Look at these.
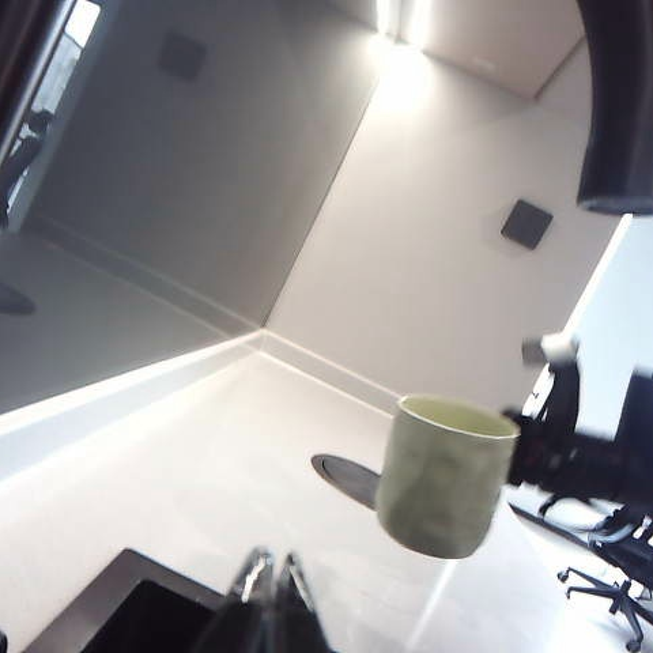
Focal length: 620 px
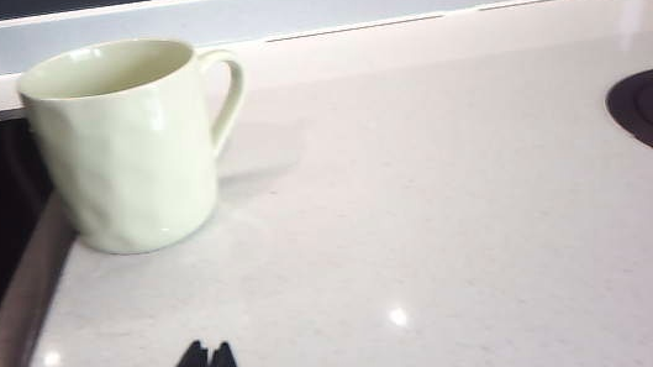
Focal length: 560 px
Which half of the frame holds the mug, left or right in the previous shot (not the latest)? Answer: right
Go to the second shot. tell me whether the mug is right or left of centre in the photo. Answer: left
